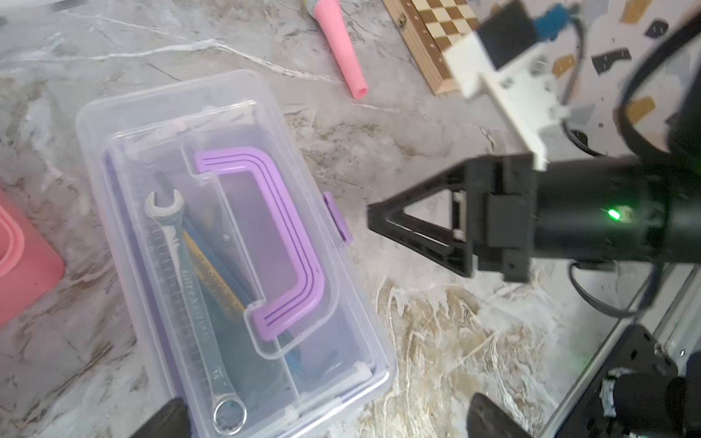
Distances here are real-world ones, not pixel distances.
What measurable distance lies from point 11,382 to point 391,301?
0.351m

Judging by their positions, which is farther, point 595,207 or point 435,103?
point 435,103

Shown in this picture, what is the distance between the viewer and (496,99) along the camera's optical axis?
18.8 centimetres

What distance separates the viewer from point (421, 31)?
47.3 centimetres

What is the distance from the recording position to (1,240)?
0.843ft

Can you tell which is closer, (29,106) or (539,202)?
(539,202)

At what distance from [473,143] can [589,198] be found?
311 mm

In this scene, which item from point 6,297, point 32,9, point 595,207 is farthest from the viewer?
point 32,9

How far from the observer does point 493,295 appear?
37.8 centimetres

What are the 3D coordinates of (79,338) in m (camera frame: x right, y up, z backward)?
(-0.243, -0.100, -0.248)

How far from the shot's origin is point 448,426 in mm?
308

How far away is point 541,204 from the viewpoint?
17.6 centimetres

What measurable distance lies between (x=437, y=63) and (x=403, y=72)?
4.9cm

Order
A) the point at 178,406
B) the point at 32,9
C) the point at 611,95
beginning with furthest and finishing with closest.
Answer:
the point at 611,95 → the point at 32,9 → the point at 178,406

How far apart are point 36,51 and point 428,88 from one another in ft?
1.623

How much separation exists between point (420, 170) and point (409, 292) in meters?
0.157

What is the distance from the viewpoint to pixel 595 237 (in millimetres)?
167

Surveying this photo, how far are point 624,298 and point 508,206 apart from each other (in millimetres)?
406

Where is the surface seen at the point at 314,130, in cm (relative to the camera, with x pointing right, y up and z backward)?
(-4.8, 10.4, -39.5)

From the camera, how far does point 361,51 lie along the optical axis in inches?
18.46

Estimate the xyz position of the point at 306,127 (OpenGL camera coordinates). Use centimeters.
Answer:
(-5.7, 10.8, -39.3)

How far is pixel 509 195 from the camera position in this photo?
0.163 metres

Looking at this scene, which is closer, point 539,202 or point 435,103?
point 539,202
